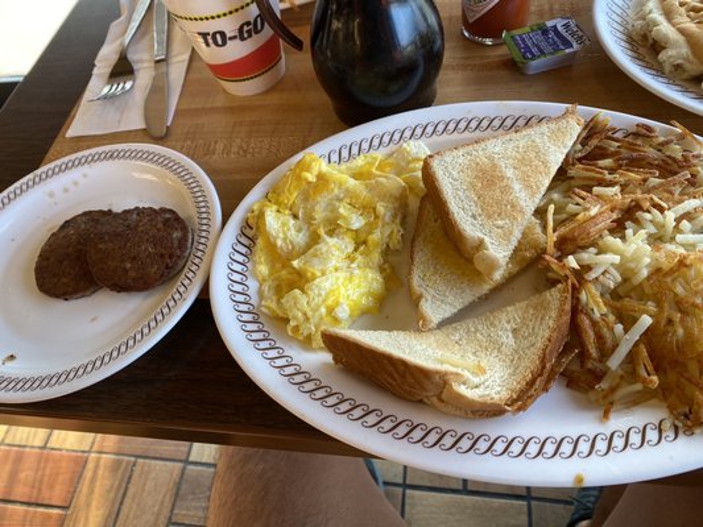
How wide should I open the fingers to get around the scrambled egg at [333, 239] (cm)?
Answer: 9.2cm.
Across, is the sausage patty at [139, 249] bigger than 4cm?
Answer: Yes.
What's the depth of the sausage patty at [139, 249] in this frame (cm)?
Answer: 50.8cm.
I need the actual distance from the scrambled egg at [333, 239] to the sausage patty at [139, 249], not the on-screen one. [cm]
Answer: 11.8cm.
